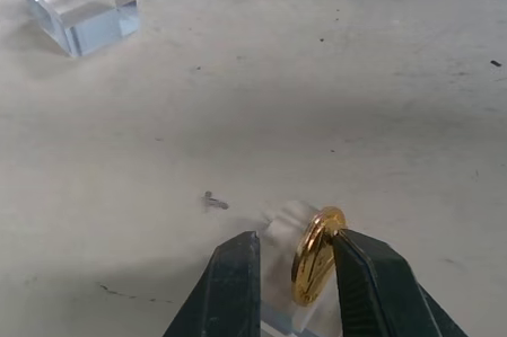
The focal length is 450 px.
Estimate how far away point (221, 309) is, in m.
0.07
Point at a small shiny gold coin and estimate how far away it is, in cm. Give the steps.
Position in the image: (316, 254)
Edge pixels: (299, 305), (332, 206)
Span in pixels = sqrt((332 - 299)^2 + (305 - 206)^2) = 104 px
Physical span ≈ 2.4 cm
Depth = focal length * physical span / span in pixels = 450 * 2.4 / 104 = 10.4 cm
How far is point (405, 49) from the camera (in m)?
0.18
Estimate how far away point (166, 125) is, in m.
0.15
